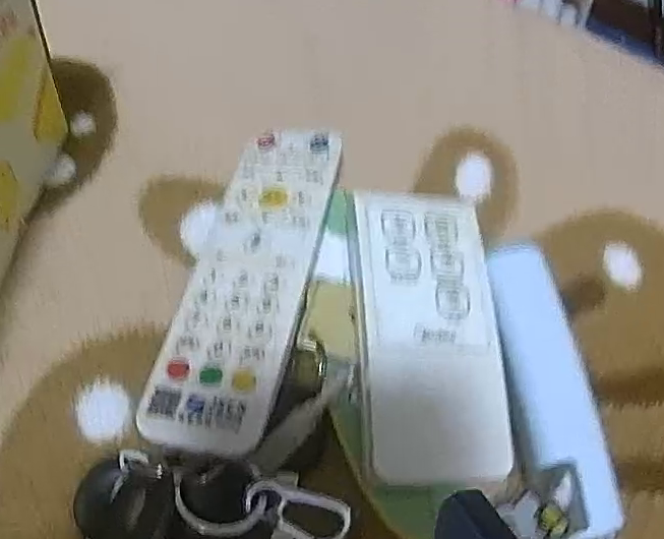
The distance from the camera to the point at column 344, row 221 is 25.2 cm.
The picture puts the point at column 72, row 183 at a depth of 25.2 cm.
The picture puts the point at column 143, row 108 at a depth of 28.1 cm.
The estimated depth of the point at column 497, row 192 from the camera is 27.5 cm.
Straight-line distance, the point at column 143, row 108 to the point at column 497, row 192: 16.7 cm.
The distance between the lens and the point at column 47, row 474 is 18.5 cm.
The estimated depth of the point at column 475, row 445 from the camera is 19.1 cm.
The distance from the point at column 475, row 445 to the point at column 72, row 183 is 19.2 cm.
